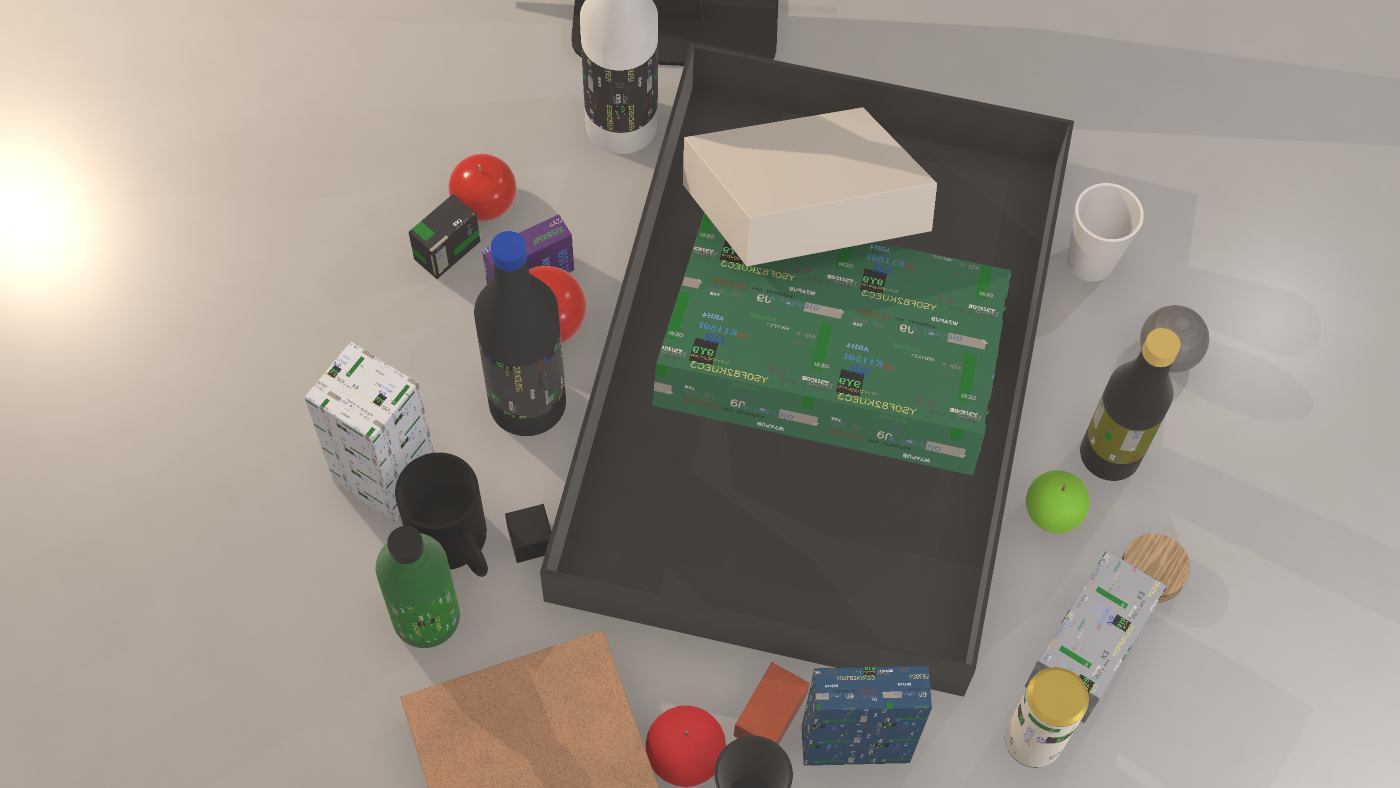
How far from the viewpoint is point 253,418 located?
200.8cm

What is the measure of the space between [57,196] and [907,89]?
2.881ft

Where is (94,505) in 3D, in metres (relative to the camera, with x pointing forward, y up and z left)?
(1.964, -0.106, 0.577)

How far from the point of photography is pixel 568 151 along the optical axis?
2.151 meters

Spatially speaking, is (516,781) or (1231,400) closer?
(516,781)

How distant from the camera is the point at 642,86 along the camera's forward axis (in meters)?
2.054

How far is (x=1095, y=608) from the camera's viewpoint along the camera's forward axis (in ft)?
6.100

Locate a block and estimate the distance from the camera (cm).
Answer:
[772, 705], 185.4 cm

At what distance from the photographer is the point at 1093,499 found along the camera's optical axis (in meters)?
1.988

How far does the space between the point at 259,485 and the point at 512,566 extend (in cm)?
25.9

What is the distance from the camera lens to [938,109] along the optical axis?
212.0 cm

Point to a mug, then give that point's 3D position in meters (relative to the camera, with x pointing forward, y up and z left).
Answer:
(442, 502), at (1.969, -0.104, 0.246)

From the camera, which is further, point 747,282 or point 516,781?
point 747,282

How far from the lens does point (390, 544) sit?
1.757 meters

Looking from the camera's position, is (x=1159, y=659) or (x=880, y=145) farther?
(x=880, y=145)

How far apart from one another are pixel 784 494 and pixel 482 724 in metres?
0.374

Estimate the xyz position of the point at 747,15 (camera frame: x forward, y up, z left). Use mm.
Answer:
(2220, 408, -51)

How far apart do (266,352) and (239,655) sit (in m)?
0.315

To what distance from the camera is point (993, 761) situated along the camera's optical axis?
1.872 metres
